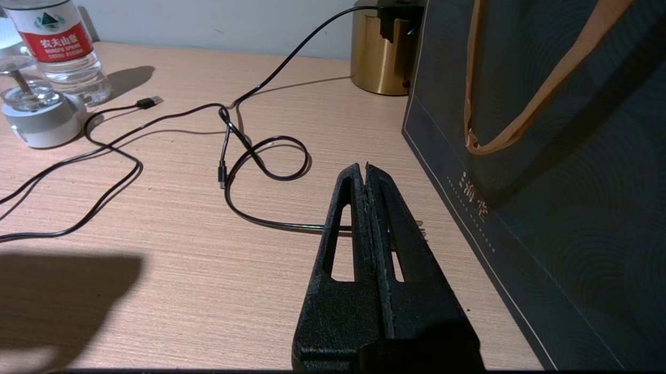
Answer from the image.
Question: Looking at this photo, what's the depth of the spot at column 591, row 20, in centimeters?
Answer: Around 13.2 cm

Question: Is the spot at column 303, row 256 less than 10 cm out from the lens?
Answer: No

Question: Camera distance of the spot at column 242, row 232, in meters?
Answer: Around 0.309 m

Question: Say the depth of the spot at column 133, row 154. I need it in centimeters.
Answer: Around 39.0 cm

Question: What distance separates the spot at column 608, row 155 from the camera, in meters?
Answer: Around 0.168 m

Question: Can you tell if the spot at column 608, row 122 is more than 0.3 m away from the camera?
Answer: No

